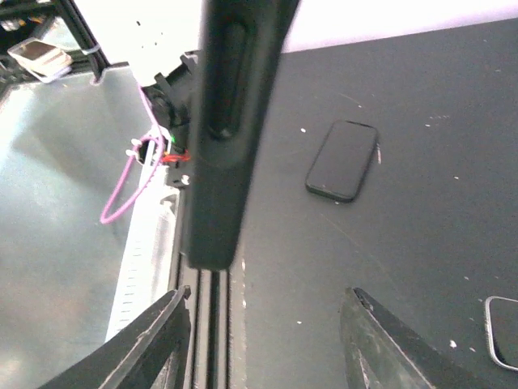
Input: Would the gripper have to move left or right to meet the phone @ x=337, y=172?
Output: right
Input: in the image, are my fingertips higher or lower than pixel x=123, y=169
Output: lower
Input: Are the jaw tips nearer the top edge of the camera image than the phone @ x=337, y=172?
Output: no
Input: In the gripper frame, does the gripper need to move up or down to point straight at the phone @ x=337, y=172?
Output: down
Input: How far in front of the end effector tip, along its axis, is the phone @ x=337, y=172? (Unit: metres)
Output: 0.368 m
